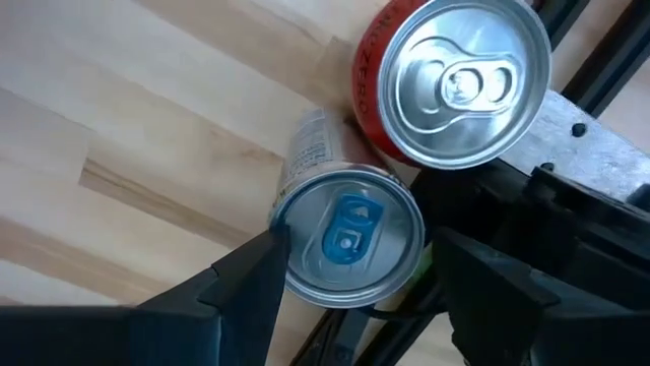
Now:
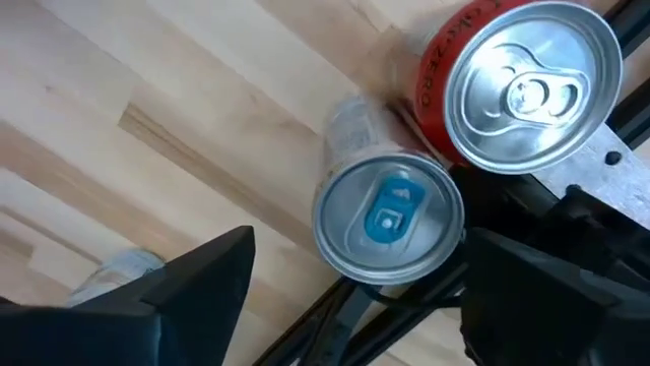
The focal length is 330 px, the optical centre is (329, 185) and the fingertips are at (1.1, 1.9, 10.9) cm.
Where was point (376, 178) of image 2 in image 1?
[331, 197]
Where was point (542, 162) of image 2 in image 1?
[494, 150]
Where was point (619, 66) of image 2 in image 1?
[543, 41]
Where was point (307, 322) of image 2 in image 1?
[309, 350]
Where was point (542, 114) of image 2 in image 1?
[482, 102]
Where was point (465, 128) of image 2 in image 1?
[408, 129]
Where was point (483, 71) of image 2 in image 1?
[412, 69]
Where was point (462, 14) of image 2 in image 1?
[382, 15]
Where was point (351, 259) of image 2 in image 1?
[317, 288]
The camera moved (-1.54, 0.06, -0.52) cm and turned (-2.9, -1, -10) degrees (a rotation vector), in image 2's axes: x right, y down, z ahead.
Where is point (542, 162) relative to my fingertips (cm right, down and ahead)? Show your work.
Same point in image 1: (494, 150)
Lens distortion: small
With the camera's turn undone = (494, 150) rotated by (2.9, 1, 10) degrees = (507, 163)
Disparity in x = 507 - 542 = -35 px
Pixels from centre = 507 - 329 = 178 px
Depth = (focal length * move right - pixels from centre * move ahead) / disparity = (330 * (-1.54) - 178 * (-0.52)) / (-35) = (-508.2 - (-92.56)) / (-35) = -415.64 / (-35) = 11.9 cm
Right of the camera = (x - centre x) * depth / focal length = (542 - 329) * 11.9 / 330 = 7.7 cm
Down from the camera = (y - centre y) * depth / focal length = (162 - 185) * 11.9 / 330 = -0.8 cm
Offset = (right, down, depth) - fingertips = (7.7, -0.8, 11.9) - (1.1, 1.9, 10.9) = (6.6, -2.7, 1.0) cm
Would the fingertips close on that exact spot? no
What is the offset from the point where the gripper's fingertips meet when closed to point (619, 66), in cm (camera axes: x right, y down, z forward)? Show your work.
Same point in image 1: (543, 41)
Lens distortion: small
With the camera's turn undone = (543, 41) rotated by (2.9, 1, 10) degrees = (580, 60)
Disparity in x = 580 - 619 = -39 px
Pixels from centre = 580 - 329 = 251 px
Depth = (focal length * move right - pixels from centre * move ahead) / disparity = (330 * (-1.54) - 251 * (-0.52)) / (-39) = (-508.2 - (-130.52)) / (-39) = -377.68 / (-39) = 9.7 cm
Right of the camera = (x - centre x) * depth / focal length = (619 - 329) * 9.7 / 330 = 8.5 cm
Down from the camera = (y - centre y) * depth / focal length = (66 - 185) * 9.7 / 330 = -3.5 cm
Offset = (right, down, depth) - fingertips = (8.5, -3.5, 9.7) - (1.1, 1.9, 10.9) = (7.4, -5.4, -1.2) cm
Would the fingertips close on that exact spot? no
